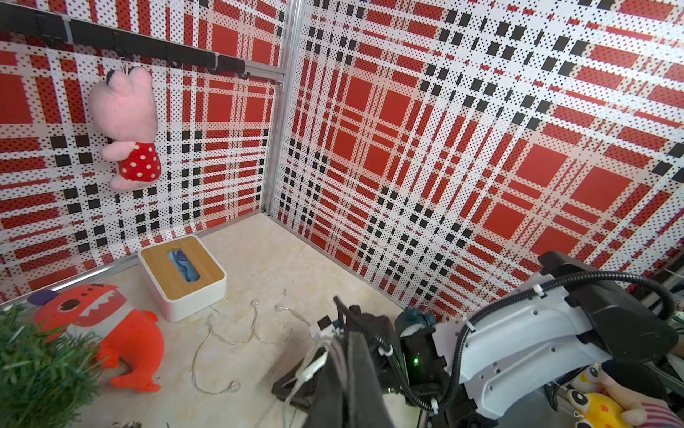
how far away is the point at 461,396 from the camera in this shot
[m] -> The distance from the camera to the point at 461,396 is 0.388 m.
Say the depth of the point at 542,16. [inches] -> Along the camera's viewing axis, the point at 542,16 is 18.3 in out.
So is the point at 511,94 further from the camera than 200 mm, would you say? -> Yes
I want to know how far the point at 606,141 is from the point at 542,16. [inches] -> From the point at 606,141 to the point at 542,16 it is 10.3 in.
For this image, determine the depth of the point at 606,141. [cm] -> From where the picture was taken, the point at 606,141 is about 47.3 cm away.
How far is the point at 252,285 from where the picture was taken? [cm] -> The estimated depth of the point at 252,285 from the camera is 63.2 cm.
